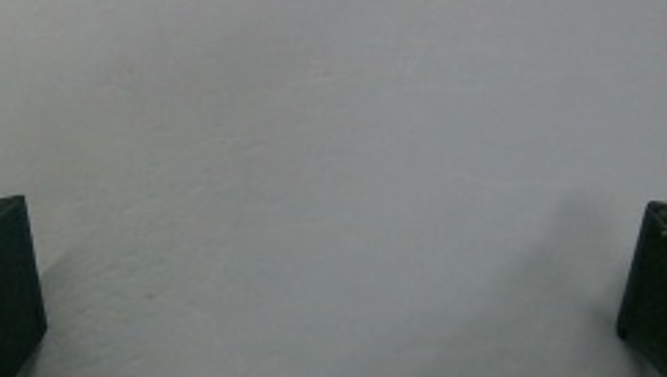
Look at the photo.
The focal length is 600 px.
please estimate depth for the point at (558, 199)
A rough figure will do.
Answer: About 0.11 metres.
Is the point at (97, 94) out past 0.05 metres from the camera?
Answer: Yes.
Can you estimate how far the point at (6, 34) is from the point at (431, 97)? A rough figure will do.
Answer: About 0.09 metres.
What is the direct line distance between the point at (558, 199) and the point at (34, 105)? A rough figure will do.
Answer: About 0.10 metres.
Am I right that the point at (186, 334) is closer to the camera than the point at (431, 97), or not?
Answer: Yes.
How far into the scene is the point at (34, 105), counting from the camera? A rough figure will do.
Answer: About 0.11 metres.
